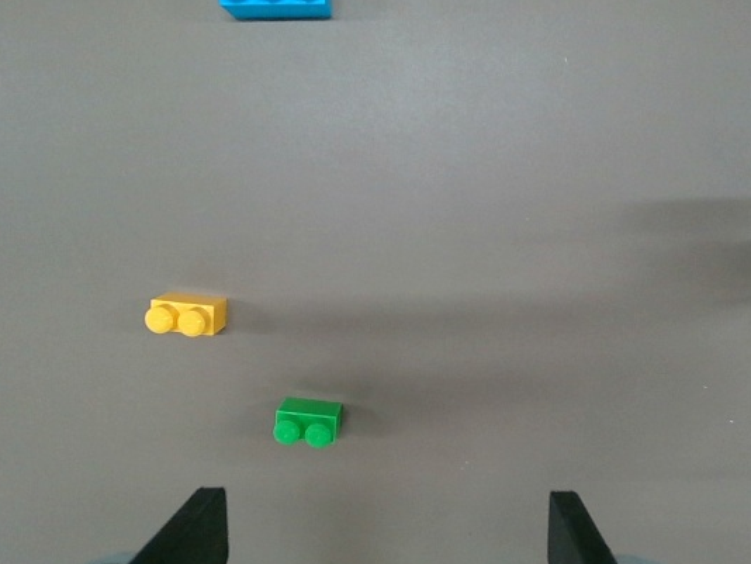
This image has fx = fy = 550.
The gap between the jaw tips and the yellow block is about 44 centimeters.
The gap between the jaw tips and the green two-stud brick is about 42 centimeters.
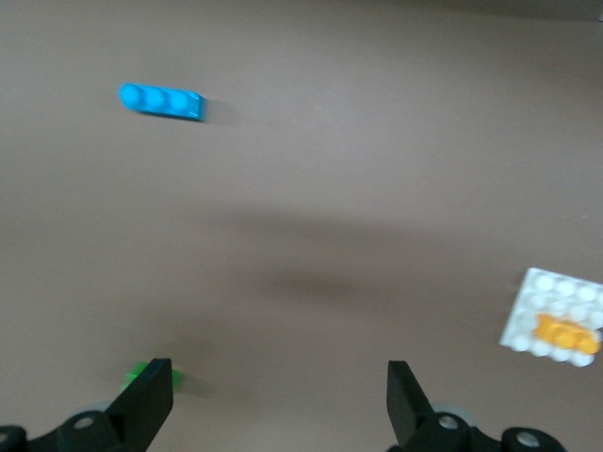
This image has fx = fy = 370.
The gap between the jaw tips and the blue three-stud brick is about 41 centimeters.
